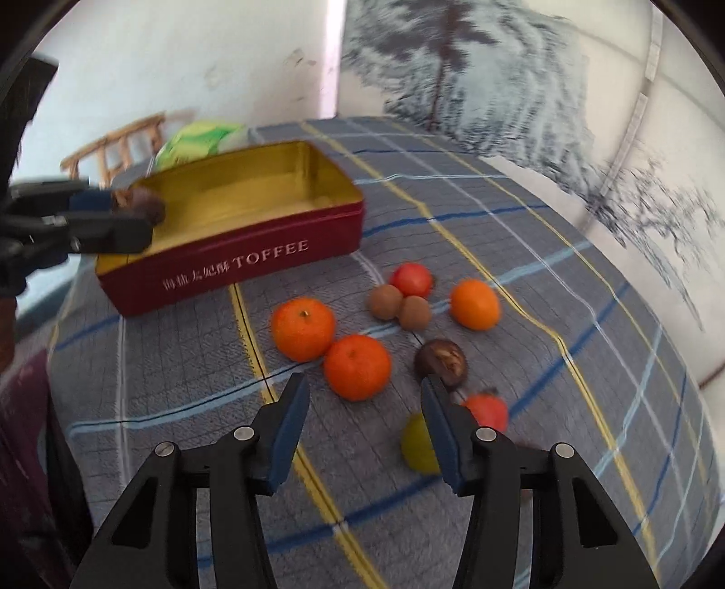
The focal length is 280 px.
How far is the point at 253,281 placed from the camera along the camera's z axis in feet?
0.710

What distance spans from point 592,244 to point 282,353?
1.721 feet

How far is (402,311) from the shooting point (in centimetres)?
19.6

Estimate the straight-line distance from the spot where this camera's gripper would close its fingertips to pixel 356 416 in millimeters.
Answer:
43

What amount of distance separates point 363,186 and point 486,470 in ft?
1.113

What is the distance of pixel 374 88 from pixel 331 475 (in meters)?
1.024

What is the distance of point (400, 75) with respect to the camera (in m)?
0.628

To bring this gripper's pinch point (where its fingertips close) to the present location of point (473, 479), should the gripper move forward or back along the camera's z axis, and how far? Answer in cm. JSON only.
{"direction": "back", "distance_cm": 6.9}

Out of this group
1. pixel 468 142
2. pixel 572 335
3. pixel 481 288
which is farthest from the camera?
pixel 468 142

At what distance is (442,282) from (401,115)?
2.472ft

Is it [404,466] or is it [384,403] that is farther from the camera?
[384,403]

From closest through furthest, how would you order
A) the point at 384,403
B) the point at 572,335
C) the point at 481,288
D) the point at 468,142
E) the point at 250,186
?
the point at 384,403
the point at 481,288
the point at 572,335
the point at 250,186
the point at 468,142

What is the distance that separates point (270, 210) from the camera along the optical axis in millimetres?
281

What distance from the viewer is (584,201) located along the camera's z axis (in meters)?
0.437

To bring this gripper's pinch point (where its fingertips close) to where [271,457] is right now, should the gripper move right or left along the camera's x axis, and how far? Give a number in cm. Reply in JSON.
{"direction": "left", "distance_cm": 2.8}

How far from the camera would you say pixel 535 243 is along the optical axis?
1.040 feet

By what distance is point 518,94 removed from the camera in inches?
16.67

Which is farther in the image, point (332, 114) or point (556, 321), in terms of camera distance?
point (332, 114)

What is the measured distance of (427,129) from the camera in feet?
2.233

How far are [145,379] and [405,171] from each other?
41.1 centimetres

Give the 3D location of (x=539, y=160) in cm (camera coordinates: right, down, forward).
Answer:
(40.3, -33.7, 48.0)

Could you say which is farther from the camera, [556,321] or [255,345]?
[556,321]

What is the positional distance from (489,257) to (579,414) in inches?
7.30

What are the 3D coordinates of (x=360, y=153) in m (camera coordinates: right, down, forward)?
(-0.006, -0.253, 0.410)

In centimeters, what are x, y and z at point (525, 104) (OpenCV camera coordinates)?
(36.9, -45.9, 42.7)

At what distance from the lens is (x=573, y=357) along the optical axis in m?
0.205

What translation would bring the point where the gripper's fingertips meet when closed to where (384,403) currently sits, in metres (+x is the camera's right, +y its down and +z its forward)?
(0.012, 0.024, 0.038)
